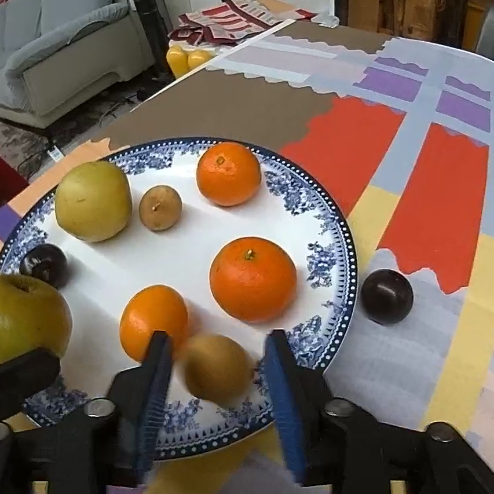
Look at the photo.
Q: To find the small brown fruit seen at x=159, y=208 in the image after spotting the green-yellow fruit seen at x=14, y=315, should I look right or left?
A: right
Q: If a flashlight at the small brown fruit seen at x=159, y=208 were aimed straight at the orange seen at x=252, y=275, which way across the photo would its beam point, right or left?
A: right
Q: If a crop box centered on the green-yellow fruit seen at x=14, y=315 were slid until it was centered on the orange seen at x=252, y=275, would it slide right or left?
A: right
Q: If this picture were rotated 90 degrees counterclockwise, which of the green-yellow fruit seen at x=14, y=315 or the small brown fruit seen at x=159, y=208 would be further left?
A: the small brown fruit
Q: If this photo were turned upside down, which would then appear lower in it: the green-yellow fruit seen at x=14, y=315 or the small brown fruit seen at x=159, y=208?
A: the small brown fruit
